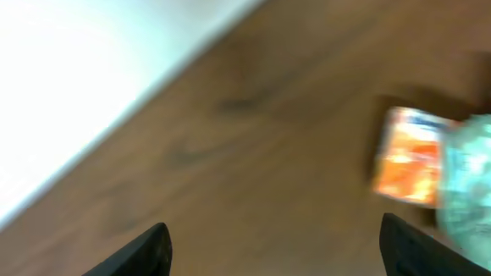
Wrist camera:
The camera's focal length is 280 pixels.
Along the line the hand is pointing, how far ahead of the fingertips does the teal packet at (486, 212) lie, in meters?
Still 0.080 meters.

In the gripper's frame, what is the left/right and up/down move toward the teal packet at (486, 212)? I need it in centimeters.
Shift 15.0 centimeters to the right and 5.0 centimeters down.

